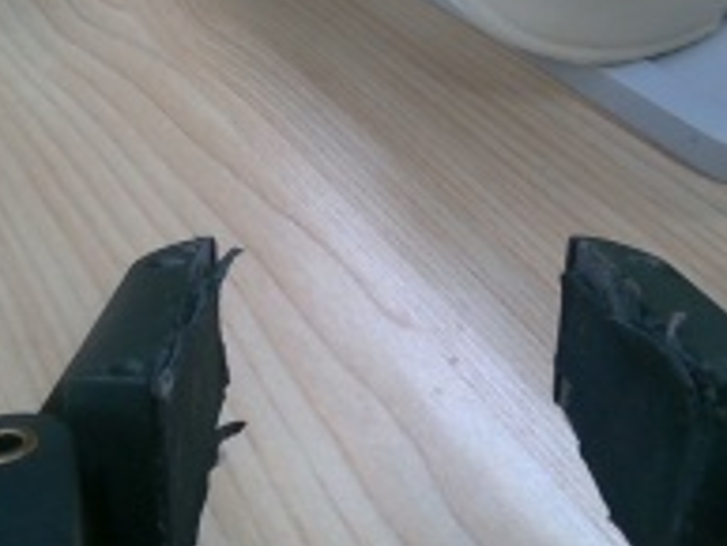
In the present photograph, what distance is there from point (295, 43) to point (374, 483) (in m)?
0.135

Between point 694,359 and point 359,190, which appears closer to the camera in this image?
point 694,359

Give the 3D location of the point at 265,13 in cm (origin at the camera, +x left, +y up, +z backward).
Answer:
(3.1, 8.1, -25.2)

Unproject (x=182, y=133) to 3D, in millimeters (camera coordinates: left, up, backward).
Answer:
(52, 40, -232)

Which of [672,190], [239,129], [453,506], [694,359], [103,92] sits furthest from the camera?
[103,92]

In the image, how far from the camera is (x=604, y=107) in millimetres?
205

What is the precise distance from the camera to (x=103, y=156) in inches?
9.20

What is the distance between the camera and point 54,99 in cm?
25.1

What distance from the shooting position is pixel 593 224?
19.1 cm

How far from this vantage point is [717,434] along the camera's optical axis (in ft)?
0.238

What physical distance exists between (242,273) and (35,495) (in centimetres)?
14.2

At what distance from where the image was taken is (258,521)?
17.0 centimetres

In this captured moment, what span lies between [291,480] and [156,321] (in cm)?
10.0

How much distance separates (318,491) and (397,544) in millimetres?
20

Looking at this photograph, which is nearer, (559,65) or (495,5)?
(495,5)

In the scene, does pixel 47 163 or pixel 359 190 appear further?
pixel 47 163

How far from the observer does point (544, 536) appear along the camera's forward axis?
0.158 metres

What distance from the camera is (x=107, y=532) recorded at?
7.4 centimetres

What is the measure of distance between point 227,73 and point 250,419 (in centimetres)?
11.1

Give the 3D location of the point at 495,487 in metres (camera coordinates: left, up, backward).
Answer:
(-0.026, -0.043, -0.165)

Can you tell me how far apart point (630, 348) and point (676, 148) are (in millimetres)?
125

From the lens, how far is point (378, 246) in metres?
0.199

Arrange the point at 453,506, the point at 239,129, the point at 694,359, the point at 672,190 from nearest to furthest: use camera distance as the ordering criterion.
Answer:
the point at 694,359 → the point at 453,506 → the point at 672,190 → the point at 239,129
